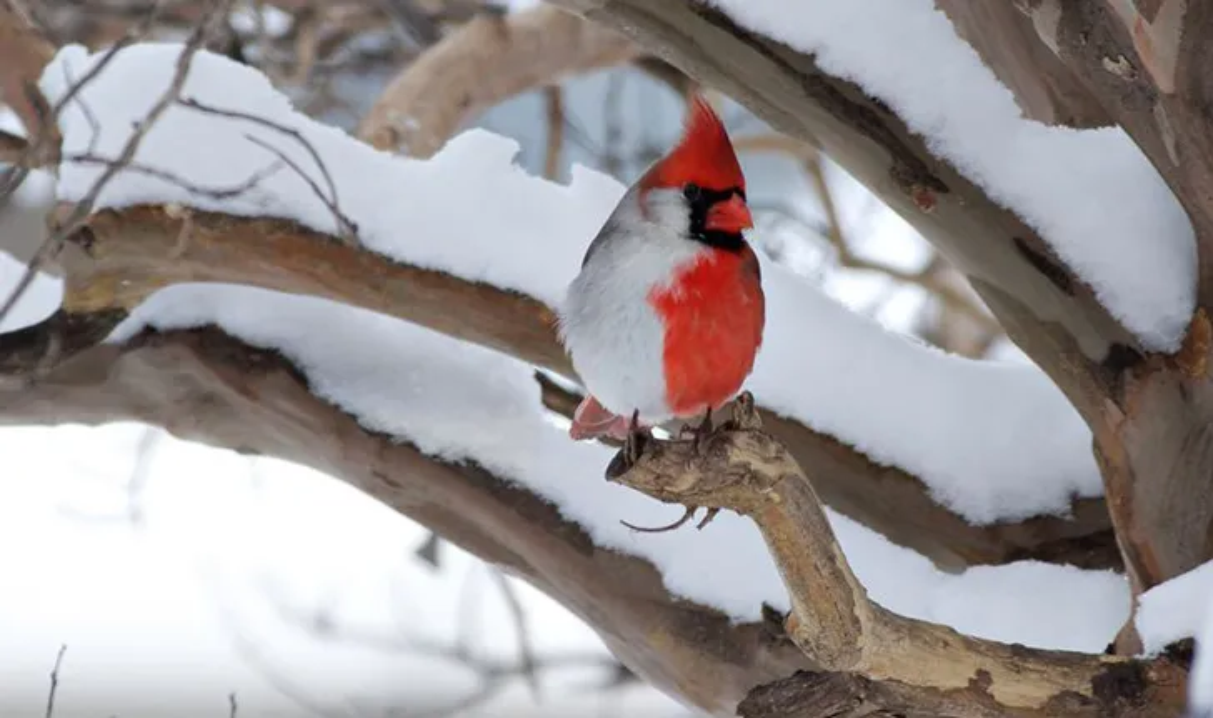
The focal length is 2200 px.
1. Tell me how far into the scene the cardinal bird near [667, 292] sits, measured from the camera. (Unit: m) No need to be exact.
0.93
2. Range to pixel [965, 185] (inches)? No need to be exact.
44
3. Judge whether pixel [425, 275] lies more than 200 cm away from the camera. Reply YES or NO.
NO
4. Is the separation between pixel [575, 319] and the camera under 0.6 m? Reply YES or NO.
NO
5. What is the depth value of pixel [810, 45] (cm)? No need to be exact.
110
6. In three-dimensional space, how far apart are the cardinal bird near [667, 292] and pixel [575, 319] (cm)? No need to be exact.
5
